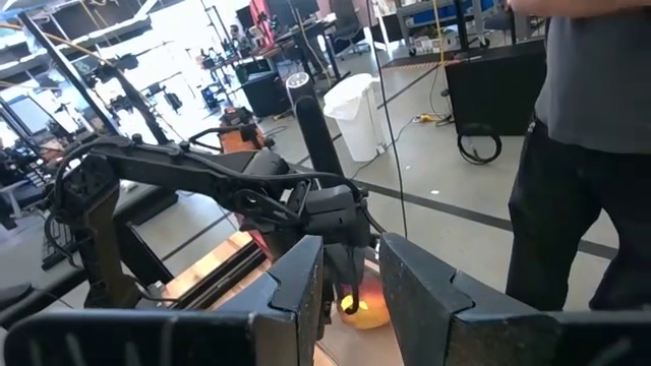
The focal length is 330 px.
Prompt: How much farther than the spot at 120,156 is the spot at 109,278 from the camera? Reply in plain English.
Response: It's 0.142 m deeper.

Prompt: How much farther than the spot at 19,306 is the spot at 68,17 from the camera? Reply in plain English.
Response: It's 3.487 m deeper.

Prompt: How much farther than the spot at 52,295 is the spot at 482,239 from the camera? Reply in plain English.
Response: It's 0.727 m deeper.

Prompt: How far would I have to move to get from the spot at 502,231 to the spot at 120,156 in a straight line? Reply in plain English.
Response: 1.686 m

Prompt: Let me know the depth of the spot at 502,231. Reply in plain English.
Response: I'd estimate 1.611 m.

